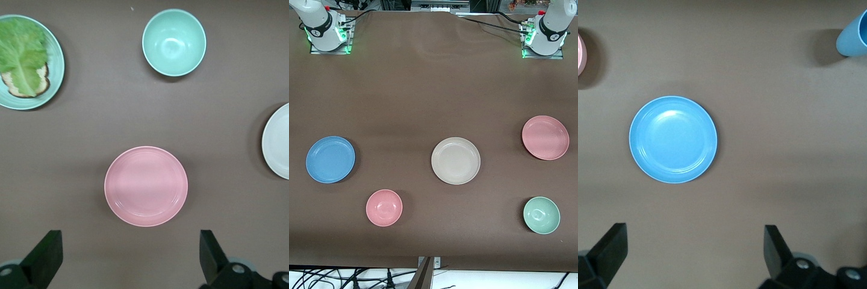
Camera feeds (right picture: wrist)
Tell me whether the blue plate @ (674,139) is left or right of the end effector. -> left
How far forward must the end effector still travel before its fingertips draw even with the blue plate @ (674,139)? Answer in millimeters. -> 380
